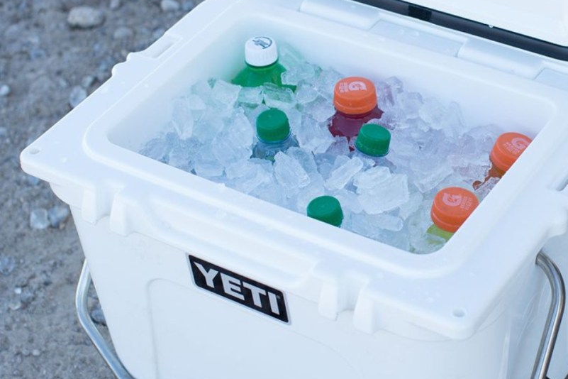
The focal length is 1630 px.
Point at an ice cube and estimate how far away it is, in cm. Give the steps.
Pixel: (386, 194)
Edges: (362, 206), (407, 184)
Span in the image = sqrt((407 - 362)^2 + (206 - 184)^2) = 50 px
True span: about 4.6 cm
Distance = focal length * true span / span in the image = 1630 * 4.6 / 50 = 150.0 cm
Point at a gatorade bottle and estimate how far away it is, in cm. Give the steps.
Pixel: (353, 106)
Edges: (342, 135), (364, 78)
Span in the image = sqrt((364 - 342)^2 + (135 - 78)^2) = 61 px
True span: about 5.9 cm
Distance = focal length * true span / span in the image = 1630 * 5.9 / 61 = 157.7 cm
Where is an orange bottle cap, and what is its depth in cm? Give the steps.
Pixel: (452, 208)
Edges: (435, 223), (471, 191)
Span in the image = sqrt((471 - 435)^2 + (223 - 191)^2) = 48 px
True span: about 4.3 cm
Distance = focal length * true span / span in the image = 1630 * 4.3 / 48 = 146.0 cm
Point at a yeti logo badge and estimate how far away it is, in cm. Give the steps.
Pixel: (239, 289)
Edges: (189, 265), (286, 311)
Span in the image = sqrt((286 - 189)^2 + (311 - 265)^2) = 107 px
True span: about 9.6 cm
Distance = focal length * true span / span in the image = 1630 * 9.6 / 107 = 146.2 cm
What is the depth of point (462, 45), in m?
1.598
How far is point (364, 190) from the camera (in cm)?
150.1
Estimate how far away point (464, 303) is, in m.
1.338
